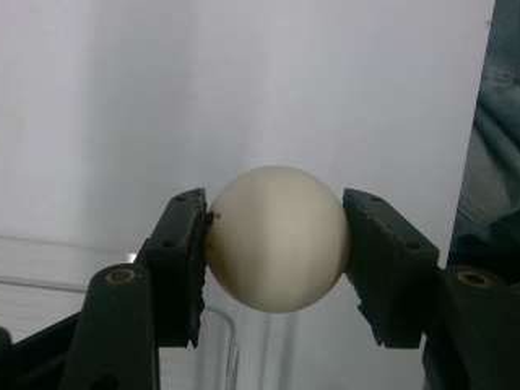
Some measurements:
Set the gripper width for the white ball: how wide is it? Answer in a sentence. Measured across, the white ball comes to 3.4 cm.
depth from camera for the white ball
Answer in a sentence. The scene depth at the white ball is 7.6 cm.
